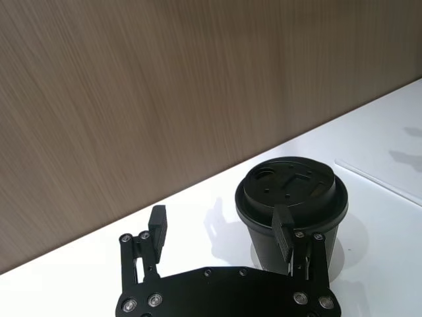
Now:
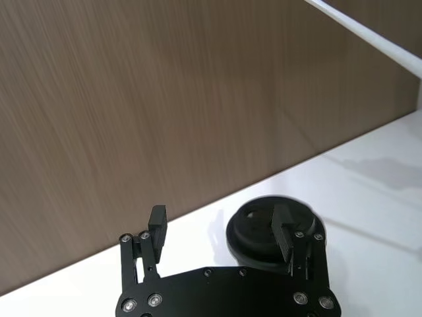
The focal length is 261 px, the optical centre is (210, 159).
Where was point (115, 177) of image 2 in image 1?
[115, 148]
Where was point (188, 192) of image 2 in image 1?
[193, 162]
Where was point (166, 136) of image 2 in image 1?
[168, 102]
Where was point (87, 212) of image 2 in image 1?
[88, 185]
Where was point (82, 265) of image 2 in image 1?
[87, 239]
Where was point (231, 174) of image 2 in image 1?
[238, 142]
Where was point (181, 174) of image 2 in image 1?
[186, 143]
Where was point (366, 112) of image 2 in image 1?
[382, 74]
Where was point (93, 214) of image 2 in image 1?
[95, 187]
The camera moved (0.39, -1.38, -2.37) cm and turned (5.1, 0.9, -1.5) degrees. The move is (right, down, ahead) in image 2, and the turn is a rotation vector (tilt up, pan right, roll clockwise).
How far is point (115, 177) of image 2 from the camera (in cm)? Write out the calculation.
Match in image 1: (115, 148)
Lens distortion: small
Corrected for the turn = (115, 148) rotated by (-5.1, -0.9, 1.5) degrees = (110, 169)
Parallax in y = 169 - 177 = -8 px, too small to triangulate
Depth ≈ 36.2 cm
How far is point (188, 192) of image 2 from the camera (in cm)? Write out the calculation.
Match in image 1: (193, 162)
Lens distortion: small
Corrected for the turn = (193, 162) rotated by (-5.1, -0.9, 1.5) degrees = (188, 185)
Parallax in y = 185 - 192 = -7 px, too small to triangulate
Depth ≈ 42.6 cm
